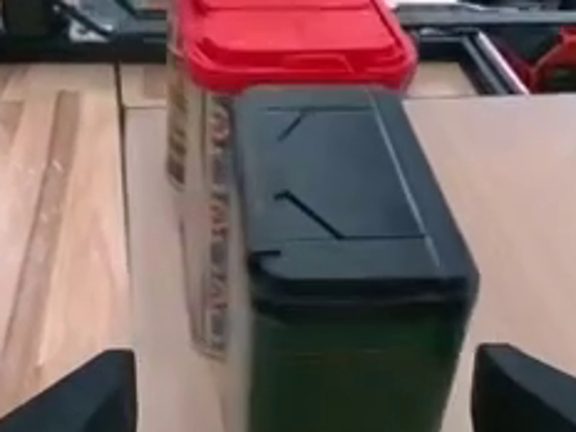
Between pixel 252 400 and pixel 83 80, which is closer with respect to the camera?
pixel 252 400

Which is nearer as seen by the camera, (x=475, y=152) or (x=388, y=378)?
(x=388, y=378)

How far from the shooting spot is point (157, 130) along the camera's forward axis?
0.975 feet

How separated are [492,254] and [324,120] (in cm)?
12.8

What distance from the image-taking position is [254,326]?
108 mm

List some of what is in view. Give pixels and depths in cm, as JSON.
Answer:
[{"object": "boxy dark tin", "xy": [328, 381], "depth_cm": 11.3}, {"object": "smooth pale shelf", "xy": [537, 294], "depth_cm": 23.6}]

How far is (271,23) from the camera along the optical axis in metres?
0.173

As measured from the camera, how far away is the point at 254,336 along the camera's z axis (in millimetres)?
109

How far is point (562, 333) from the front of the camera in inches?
8.76

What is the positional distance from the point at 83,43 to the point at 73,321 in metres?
0.329

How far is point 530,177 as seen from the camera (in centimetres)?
28.9

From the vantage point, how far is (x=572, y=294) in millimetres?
237

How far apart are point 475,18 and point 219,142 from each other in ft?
2.050

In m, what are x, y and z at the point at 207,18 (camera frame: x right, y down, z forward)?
(-0.017, -0.042, 0.173)

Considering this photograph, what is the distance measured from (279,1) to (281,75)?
0.031m

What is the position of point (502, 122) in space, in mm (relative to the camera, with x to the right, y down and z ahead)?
(83, -36, 322)

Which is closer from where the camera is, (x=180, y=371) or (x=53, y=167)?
(x=180, y=371)

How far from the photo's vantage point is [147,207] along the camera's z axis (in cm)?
25.8
